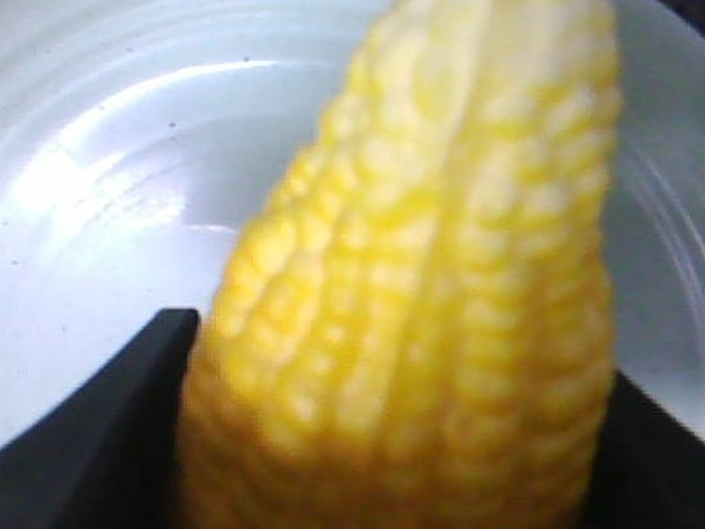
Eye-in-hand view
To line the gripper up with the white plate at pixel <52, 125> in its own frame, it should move 5.4 centimetres left and 2.2 centimetres up.
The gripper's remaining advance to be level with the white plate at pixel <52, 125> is 4.3 centimetres.
